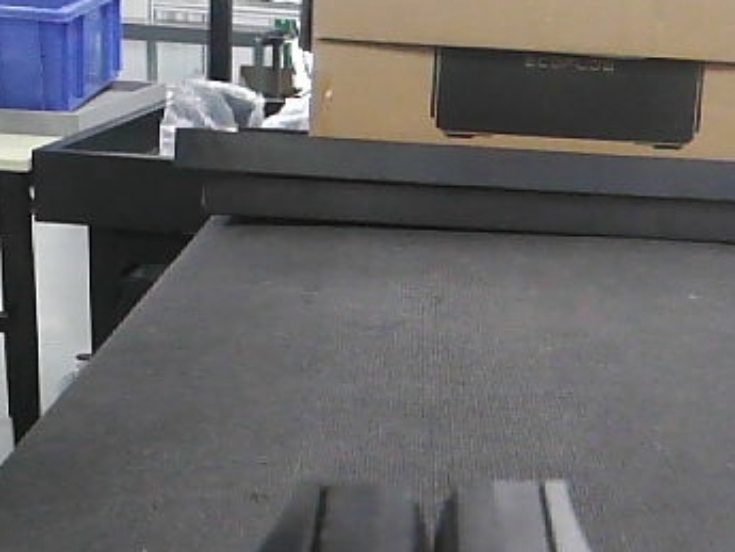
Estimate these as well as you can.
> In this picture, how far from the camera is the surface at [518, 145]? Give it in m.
The camera is 0.964 metres from the surface at [518, 145].
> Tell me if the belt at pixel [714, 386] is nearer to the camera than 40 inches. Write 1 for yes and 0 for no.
1
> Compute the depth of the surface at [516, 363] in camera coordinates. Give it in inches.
Somewhere near 25.3 inches.
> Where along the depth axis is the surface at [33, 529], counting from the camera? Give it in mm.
It's 452 millimetres away.
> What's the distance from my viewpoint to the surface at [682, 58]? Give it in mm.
Around 936 millimetres.
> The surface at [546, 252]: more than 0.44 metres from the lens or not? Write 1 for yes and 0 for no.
1
